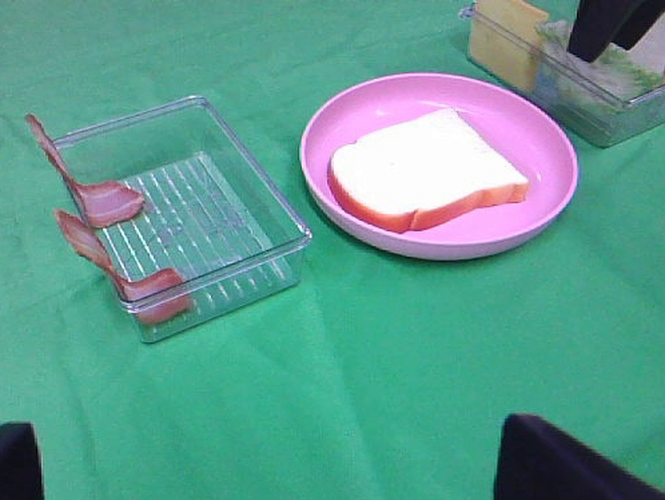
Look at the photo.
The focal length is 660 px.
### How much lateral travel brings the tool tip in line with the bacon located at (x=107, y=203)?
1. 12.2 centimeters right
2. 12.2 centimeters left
2. 12.2 centimeters left

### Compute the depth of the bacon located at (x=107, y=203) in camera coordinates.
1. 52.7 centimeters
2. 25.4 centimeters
1. 52.7 centimeters

